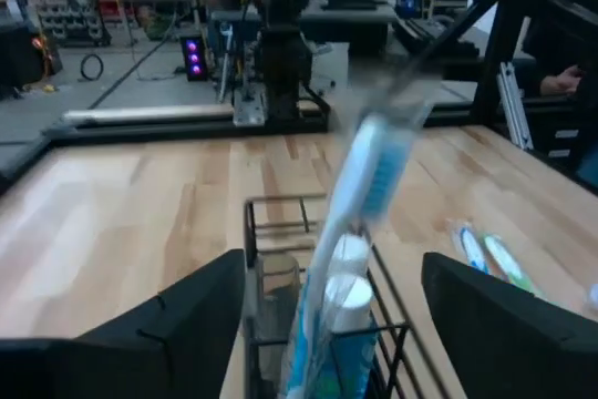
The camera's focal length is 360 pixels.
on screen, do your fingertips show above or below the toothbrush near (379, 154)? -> below
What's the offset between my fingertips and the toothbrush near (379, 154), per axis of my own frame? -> right 0.016 metres, up 0.029 metres and forward 0.026 metres
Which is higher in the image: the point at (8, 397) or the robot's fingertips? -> the robot's fingertips
